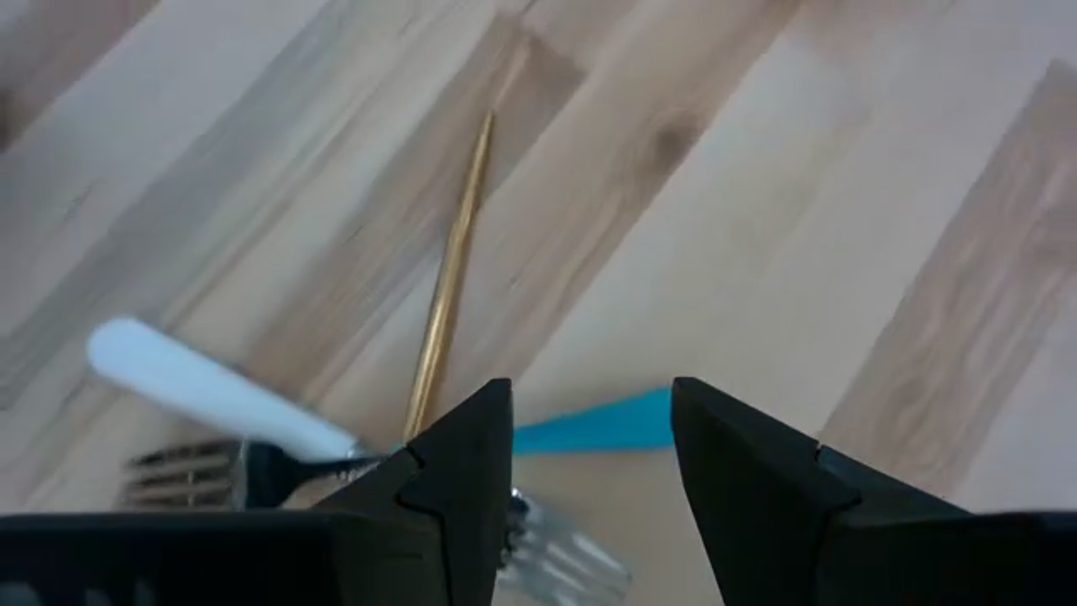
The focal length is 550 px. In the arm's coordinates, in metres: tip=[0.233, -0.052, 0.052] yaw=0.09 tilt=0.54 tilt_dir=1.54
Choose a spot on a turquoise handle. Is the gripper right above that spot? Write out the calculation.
Turquoise handle: at (589, 423)
Spot straight below the gripper: (562, 406)
Gap right in the picture ≈ 0.009 m
Gap up in the picture ≈ -0.005 m
Picture right, in the arm's axes = (cos(yaw), sin(yaw)) = (cos(0.09), sin(0.09)) = (0.996, 0.090)
Picture up, in the arm's axes = (-sin(yaw), cos(yaw)) = (-0.090, 0.996)
Move = gap right * picture right + gap up * picture up = 0.009 * (0.996, 0.090) + (-0.005) * (-0.090, 0.996) = (0.009, -0.004) m
Target = tip + move = (0.233, -0.052) + (0.009, -0.004) = (0.242, -0.056) m
Distance to move = sqrt(0.009^2 + (-0.004)^2) = 0.010 m
Lined up (within 0.02 m)? 0.010 < 0.02, so yes
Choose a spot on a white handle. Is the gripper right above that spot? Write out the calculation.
White handle: at (211, 391)
Spot straight below the gripper: (562, 406)
Gap right in the picture ≈ -0.106 m
Gap up in the picture ≈ 0.005 m
Picture right, in the arm's axes = (cos(yaw), sin(yaw)) = (cos(0.09), sin(0.09)) = (0.996, 0.090)
Picture up, in the arm's axes = (-sin(yaw), cos(yaw)) = (-0.090, 0.996)
Move = gap right * picture right + gap up * picture up = -0.106 * (0.996, 0.090) + 0.005 * (-0.090, 0.996) = (-0.106, -0.005) m
Target = tip + move = (0.233, -0.052) + (-0.106, -0.005) = (0.127, -0.057) m
Distance to move = sqrt((-0.106)^2 + (-0.005)^2) = 0.106 m
Lined up (within 0.02 m)? 0.106 >= 0.02, so no
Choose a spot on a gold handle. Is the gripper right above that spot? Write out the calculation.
Gold handle: at (451, 271)
Spot straight below the gripper: (562, 406)
Gap right in the picture ≈ -0.035 m
Gap up in the picture ≈ 0.043 m
Picture right, in the arm's axes = (cos(yaw), sin(yaw)) = (cos(0.09), sin(0.09)) = (0.996, 0.090)
Picture up, in the arm's axes = (-sin(yaw), cos(yaw)) = (-0.090, 0.996)
Move = gap right * picture right + gap up * picture up = -0.035 * (0.996, 0.090) + 0.043 * (-0.090, 0.996) = (-0.039, 0.040) m
Target = tip + move = (0.233, -0.052) + (-0.039, 0.040) = (0.194, -0.012) m
Distance to move = sqrt((-0.039)^2 + 0.040^2) = 0.056 m
Lined up (within 0.02 m)? 0.056 >= 0.02, so no
